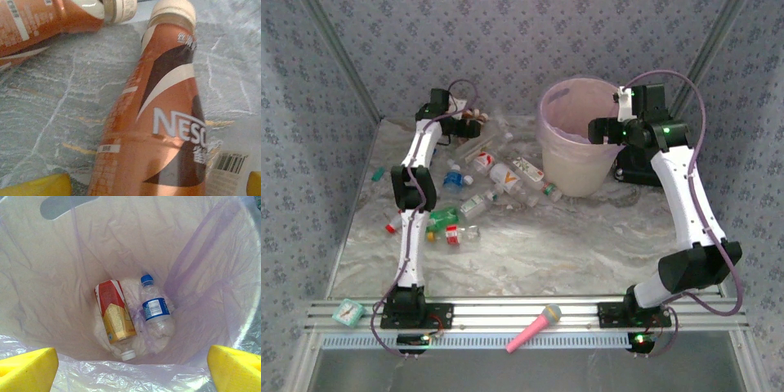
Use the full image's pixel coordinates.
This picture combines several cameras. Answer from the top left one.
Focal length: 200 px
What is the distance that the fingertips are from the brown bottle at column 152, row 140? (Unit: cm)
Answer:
About 2.5 centimetres from the brown bottle at column 152, row 140.
